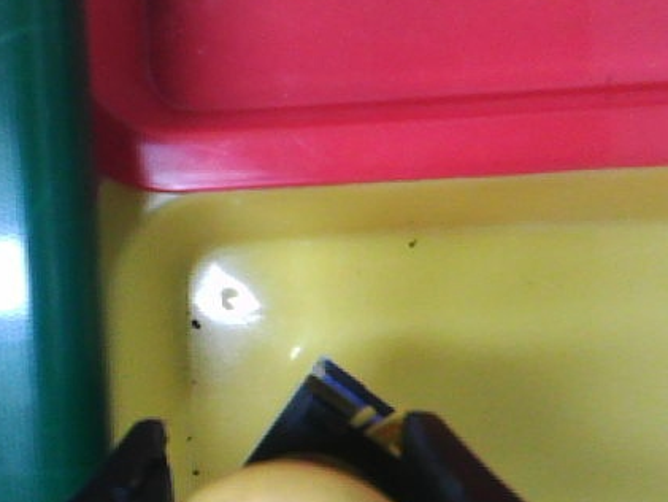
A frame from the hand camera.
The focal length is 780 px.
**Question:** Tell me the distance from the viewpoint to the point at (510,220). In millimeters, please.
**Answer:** Roughly 203mm.

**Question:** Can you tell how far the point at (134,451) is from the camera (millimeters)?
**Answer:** About 99mm from the camera.

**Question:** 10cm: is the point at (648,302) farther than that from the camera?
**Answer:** yes

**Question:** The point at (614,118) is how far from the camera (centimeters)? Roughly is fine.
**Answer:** Looks like 18cm.

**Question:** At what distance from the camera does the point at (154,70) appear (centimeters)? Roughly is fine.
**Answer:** 20cm from the camera.

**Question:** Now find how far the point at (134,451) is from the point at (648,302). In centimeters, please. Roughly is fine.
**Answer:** That's roughly 15cm.

